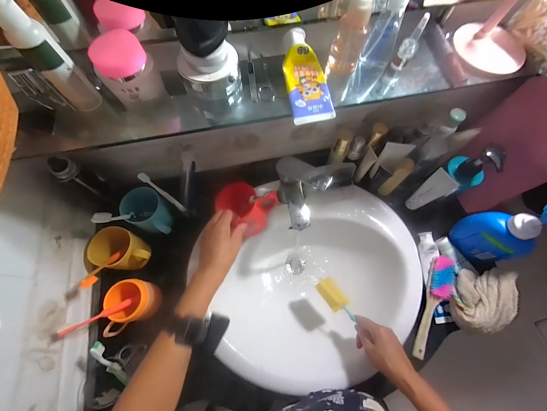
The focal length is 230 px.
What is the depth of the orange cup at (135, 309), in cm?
47.6
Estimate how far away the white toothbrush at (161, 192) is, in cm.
51.0
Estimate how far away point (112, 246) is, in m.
0.469
